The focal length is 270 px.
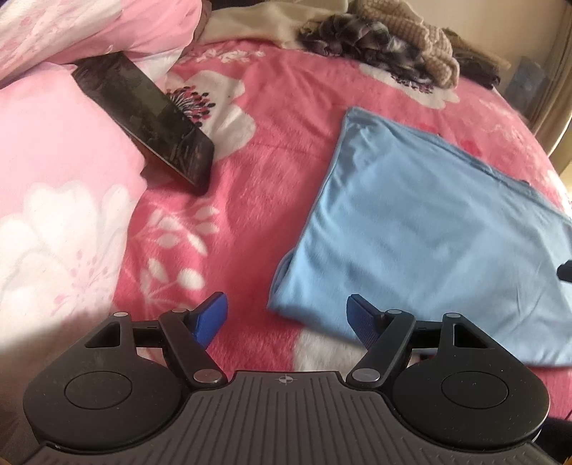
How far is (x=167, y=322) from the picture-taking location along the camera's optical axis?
8.7cm

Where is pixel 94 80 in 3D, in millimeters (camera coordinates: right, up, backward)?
(-135, 111, -129)

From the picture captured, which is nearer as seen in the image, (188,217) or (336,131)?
(188,217)

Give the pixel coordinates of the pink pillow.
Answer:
(54, 200)

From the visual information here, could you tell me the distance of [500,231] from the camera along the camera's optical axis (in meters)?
0.24

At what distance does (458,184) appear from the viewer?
264 mm

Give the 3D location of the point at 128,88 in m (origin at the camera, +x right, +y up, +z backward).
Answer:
(-0.125, 0.117, -0.161)

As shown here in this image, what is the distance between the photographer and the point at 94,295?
0.12 m

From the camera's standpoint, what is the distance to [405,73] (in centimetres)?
44.2

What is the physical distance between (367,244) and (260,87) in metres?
0.26

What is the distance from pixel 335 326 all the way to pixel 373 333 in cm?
6.5

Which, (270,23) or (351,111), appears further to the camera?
(270,23)

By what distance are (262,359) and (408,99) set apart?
45.1cm

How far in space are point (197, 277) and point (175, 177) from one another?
0.09m

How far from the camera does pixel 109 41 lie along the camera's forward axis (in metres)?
0.12

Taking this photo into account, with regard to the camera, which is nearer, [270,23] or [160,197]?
[160,197]

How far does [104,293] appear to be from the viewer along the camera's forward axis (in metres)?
0.13

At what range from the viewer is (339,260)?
0.19m
